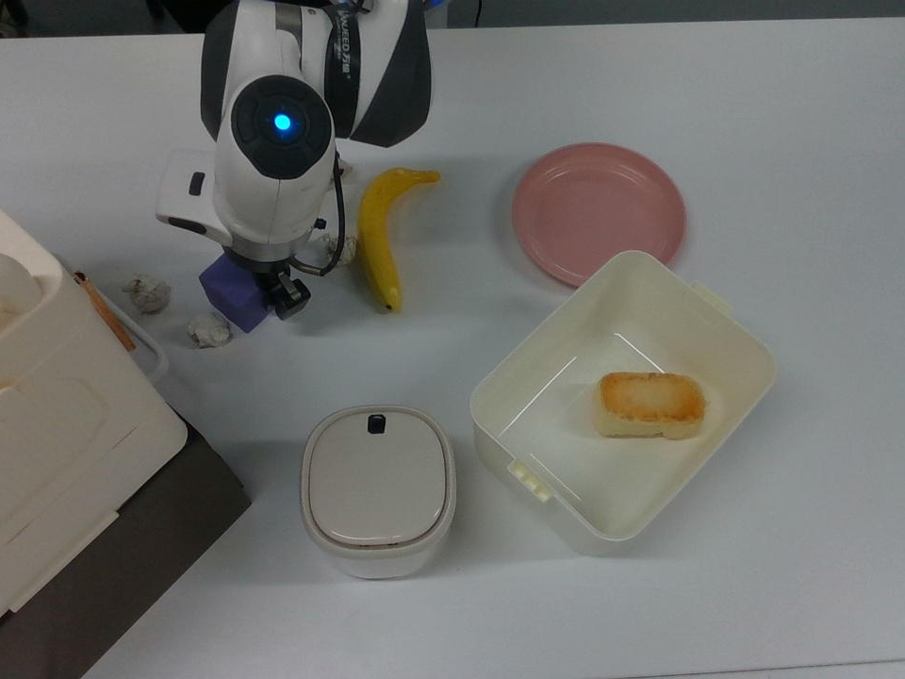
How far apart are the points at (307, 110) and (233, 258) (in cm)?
23.0
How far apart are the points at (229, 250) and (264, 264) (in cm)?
3.5
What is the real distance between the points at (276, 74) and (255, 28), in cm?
6.2
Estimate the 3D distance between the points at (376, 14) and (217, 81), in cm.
13.7
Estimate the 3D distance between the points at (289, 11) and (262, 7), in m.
0.020
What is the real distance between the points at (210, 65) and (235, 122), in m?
0.084
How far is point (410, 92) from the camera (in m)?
0.657
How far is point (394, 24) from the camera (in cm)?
65.6
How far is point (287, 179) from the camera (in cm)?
58.9
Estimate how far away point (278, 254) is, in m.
0.721
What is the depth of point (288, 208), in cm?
62.3
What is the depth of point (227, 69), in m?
0.619
